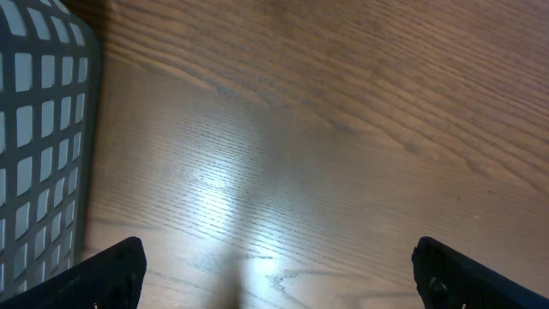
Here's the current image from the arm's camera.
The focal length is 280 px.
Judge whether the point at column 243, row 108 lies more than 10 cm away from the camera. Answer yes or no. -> Yes.
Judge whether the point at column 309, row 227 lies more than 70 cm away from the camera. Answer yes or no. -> No.
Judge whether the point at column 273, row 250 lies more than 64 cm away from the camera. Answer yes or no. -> No.
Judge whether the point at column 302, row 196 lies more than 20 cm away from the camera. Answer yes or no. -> Yes.
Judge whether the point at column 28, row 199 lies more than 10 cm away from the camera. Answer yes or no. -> Yes.
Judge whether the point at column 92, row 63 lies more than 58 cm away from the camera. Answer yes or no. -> No.
